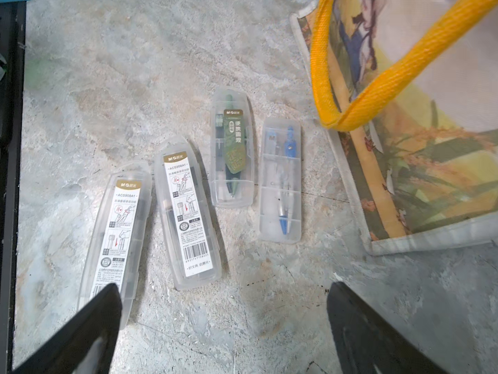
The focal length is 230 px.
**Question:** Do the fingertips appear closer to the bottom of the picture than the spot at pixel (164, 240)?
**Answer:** Yes.

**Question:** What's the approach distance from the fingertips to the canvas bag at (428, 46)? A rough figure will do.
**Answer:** 7 cm.

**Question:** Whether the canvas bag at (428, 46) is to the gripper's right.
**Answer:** Yes.

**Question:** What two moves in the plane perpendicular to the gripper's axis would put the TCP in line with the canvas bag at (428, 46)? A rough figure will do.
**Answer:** Right 10 cm, up 9 cm.

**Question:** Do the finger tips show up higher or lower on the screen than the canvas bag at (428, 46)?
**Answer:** Lower.

